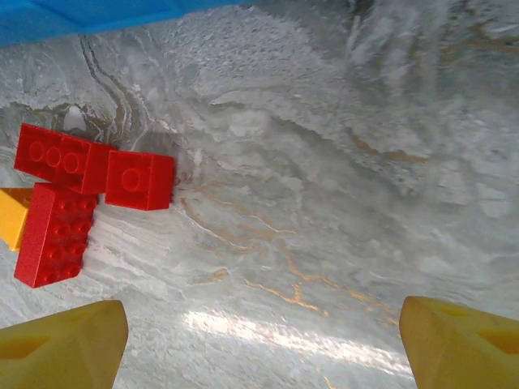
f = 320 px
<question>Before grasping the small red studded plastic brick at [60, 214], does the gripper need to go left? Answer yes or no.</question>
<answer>yes</answer>
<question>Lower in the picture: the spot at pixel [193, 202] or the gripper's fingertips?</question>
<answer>the gripper's fingertips</answer>
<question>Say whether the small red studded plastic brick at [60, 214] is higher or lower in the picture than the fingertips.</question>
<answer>higher</answer>
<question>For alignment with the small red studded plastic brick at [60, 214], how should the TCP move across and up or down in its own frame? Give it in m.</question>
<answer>left by 0.124m; down by 0.021m</answer>
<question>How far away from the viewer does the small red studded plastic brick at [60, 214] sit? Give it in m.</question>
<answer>0.193m</answer>
